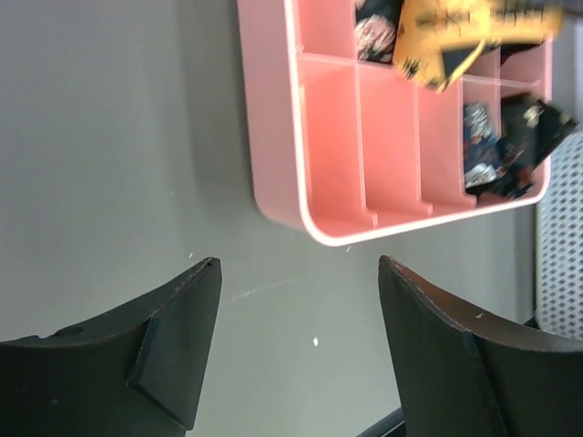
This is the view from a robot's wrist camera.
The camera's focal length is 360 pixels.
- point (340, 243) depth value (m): 0.226
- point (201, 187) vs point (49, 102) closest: point (49, 102)
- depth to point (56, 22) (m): 0.209
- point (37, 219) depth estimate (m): 0.210
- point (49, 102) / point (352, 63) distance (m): 0.192
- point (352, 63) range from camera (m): 0.243
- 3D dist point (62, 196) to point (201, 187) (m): 0.087
